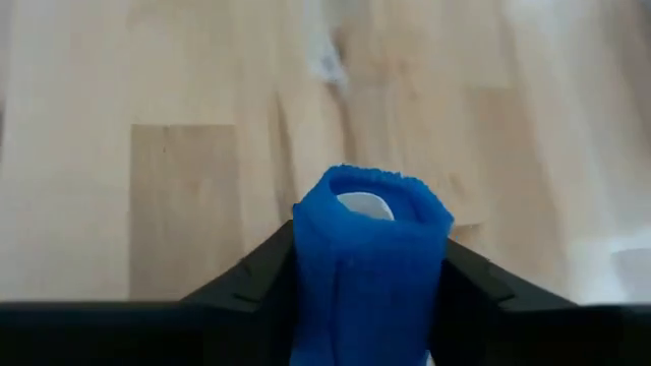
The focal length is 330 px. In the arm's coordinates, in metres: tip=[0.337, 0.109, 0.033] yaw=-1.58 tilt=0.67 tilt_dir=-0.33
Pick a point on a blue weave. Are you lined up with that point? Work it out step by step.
Blue weave: at (369, 258)
Going straight down, the gripper lands at: (357, 237)
Error right in the picture ≈ -0.009 m (measured parallel to the ground, though from here the point appears right of the landing spot)
Error up in the picture ≈ -0.009 m
Picture right, in the arm's axes = (cos(yaw), sin(yaw)) = (cos(-1.58), sin(-1.58)) = (-0.009, -1.000)
Picture up, in the arm's axes = (-sin(yaw), cos(yaw)) = (1.000, -0.009)
Move = error right · picture right + error up · picture up = -0.009 · (-0.009, -1.000) + (-0.009) · (1.000, -0.009) = (-0.009, 0.009) m
Target = tip + move = (0.337, 0.109) + (-0.009, 0.009) = (0.328, 0.118) m
Length of the move = √((-0.009)² + 0.009²) = 0.013 m
Lined up (within 0.02 m)? 0.013 < 0.02, so yes
